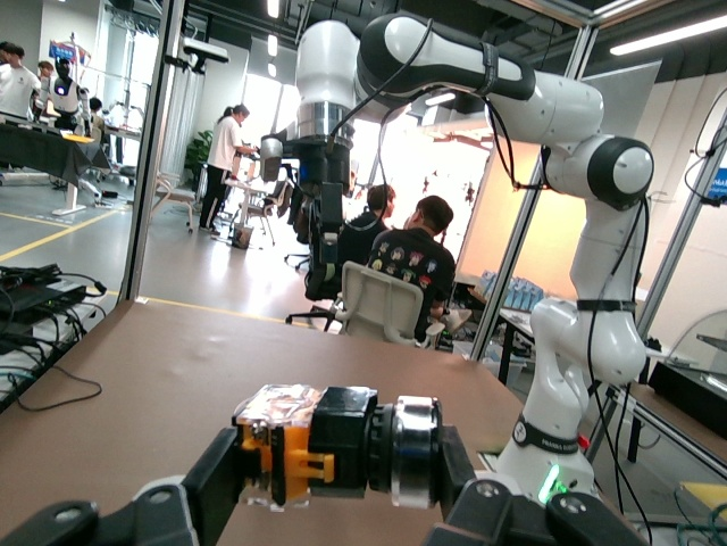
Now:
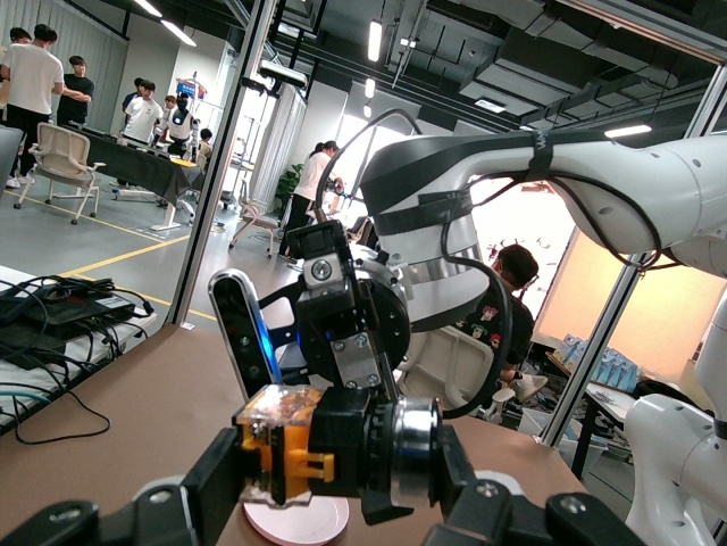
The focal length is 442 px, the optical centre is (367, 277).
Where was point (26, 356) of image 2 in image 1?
[2, 341]
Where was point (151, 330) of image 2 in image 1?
[107, 308]
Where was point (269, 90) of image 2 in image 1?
[192, 66]
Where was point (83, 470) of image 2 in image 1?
[92, 424]
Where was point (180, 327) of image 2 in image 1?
[134, 301]
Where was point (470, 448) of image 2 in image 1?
[412, 369]
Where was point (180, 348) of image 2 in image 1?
[141, 320]
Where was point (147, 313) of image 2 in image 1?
[100, 292]
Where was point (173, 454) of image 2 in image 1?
[165, 403]
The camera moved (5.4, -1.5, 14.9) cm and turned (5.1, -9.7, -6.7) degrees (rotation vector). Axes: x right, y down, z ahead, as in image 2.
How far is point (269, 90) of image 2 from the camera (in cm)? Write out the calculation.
In image 1: (192, 66)
Lens distortion: small
Without the rotation = (192, 66) rotated by (-5.1, 9.7, 6.7) degrees = (300, 108)
Shift in x = 300 − 269 = 31 px
Pixels from centre = 300 − 367 = -67 px
Depth = (focal length × move right − pixels from centre × move ahead) / shift = (442 × 5.4 − (-67) × 14.9) / 31 = (2386.8 − (-998.3)) / 31 = 3385.1 / 31 = 109.2 cm
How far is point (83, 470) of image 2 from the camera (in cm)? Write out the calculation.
In image 1: (92, 424)
Lens distortion: small
Without the rotation = (92, 424) rotated by (-5.1, 9.7, 6.7) degrees = (164, 426)
Shift in x = 164 − 83 = 81 px
Pixels from centre = 164 − 367 = -203 px
Depth = (focal length × move right − pixels from centre × move ahead) / shift = (442 × 5.4 − (-203) × 14.9) / 81 = (2386.8 − (-3024.7)) / 81 = 5411.5 / 81 = 66.8 cm
